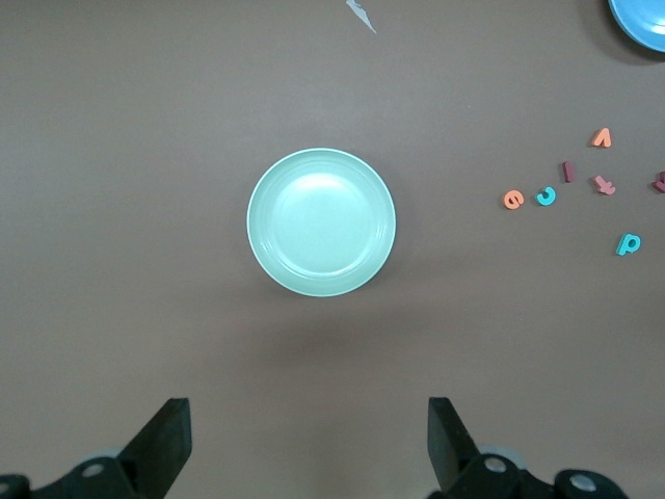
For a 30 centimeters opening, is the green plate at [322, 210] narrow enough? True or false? True
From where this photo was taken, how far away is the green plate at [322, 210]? Looks like 54.9 centimeters.
